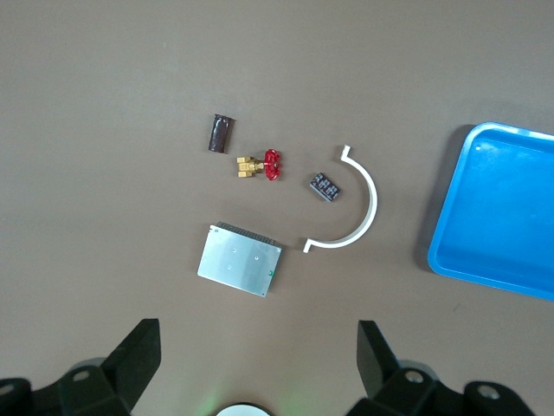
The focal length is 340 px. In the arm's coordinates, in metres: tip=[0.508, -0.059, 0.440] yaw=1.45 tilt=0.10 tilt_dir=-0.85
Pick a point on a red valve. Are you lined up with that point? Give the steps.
Red valve: at (272, 162)
Where the gripper would land: (290, 205)
Offset right in the image ≈ -0.027 m
Offset up in the image ≈ 0.078 m
Image right, in the arm's axes = (cos(yaw), sin(yaw)) = (cos(1.45), sin(1.45)) = (0.121, 0.993)
Image up, in the arm's axes = (-sin(yaw), cos(yaw)) = (-0.993, 0.121)
Move = offset right × image right + offset up × image up = -0.027 × (0.121, 0.993) + 0.078 × (-0.993, 0.121) = (-0.081, -0.017) m
New position = tip + move = (0.508, -0.059) + (-0.081, -0.017) = (0.427, -0.076) m
Length of the move = √((-0.081)² + (-0.017)²) = 0.083 m
Lined up (within 0.02 m)? 0.083 ≥ 0.02, so no
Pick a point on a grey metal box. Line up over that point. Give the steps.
Grey metal box: at (239, 257)
Where the gripper would land: (290, 205)
Offset right in the image ≈ -0.090 m
Offset up in the image ≈ -0.087 m
Image right, in the arm's axes = (cos(yaw), sin(yaw)) = (cos(1.45), sin(1.45)) = (0.121, 0.993)
Image up, in the arm's axes = (-sin(yaw), cos(yaw)) = (-0.993, 0.121)
Move = offset right × image right + offset up × image up = -0.090 × (0.121, 0.993) + (-0.087) × (-0.993, 0.121) = (0.076, -0.100) m
New position = tip + move = (0.508, -0.059) + (0.076, -0.100) = (0.584, -0.159) m
Length of the move = √(0.076² + (-0.100)²) = 0.126 m
Lined up before the move (within 0.02 m)? 0.126 ≥ 0.02, so no
